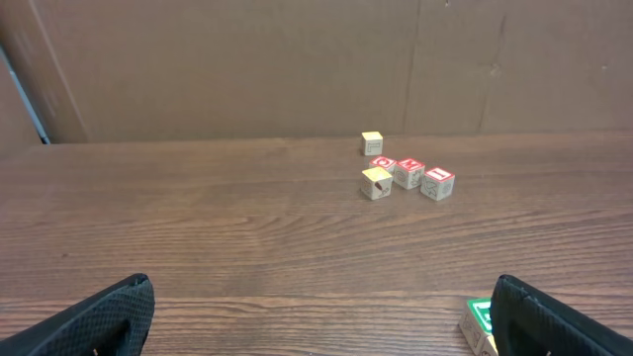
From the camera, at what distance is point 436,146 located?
22.30 inches

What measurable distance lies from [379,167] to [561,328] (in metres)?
0.380

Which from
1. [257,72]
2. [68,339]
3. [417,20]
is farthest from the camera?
[257,72]

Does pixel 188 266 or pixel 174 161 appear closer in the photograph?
pixel 188 266

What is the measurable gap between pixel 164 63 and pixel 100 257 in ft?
1.229

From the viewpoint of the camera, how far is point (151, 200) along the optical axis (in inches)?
17.62

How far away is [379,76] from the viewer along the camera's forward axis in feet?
1.870

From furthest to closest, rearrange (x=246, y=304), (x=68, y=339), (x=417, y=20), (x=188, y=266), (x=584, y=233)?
(x=417, y=20), (x=584, y=233), (x=188, y=266), (x=246, y=304), (x=68, y=339)

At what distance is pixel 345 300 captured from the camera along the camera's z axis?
0.292 metres

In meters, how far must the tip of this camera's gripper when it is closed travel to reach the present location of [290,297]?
0.217

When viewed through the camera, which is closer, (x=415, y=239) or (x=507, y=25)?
(x=415, y=239)

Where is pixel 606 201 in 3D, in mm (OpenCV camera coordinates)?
(374, 29, 412)

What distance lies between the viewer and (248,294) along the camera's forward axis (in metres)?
0.302

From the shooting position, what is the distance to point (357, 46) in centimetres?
54.6

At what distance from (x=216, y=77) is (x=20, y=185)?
13.86 inches

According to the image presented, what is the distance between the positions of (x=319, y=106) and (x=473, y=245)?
1.208 feet

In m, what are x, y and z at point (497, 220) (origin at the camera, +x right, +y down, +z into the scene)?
(0.216, 0.050, 0.385)

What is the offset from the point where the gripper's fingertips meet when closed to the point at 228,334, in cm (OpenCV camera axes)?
(-7.3, 9.6, 17.1)

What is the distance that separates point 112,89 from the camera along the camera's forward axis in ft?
1.994

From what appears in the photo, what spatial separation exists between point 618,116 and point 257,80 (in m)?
0.682

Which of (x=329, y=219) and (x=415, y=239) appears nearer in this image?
(x=415, y=239)

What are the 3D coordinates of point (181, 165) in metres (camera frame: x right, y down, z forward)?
(-0.228, -0.022, 0.536)

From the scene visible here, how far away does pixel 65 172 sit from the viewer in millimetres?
528

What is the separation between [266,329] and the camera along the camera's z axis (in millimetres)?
269

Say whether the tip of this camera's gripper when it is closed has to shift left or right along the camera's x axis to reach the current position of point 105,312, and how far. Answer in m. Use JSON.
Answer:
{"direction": "left", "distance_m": 0.046}

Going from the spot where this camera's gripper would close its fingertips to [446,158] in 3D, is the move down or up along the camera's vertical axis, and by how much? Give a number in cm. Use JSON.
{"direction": "up", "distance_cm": 6.7}

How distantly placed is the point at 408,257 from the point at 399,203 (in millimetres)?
99
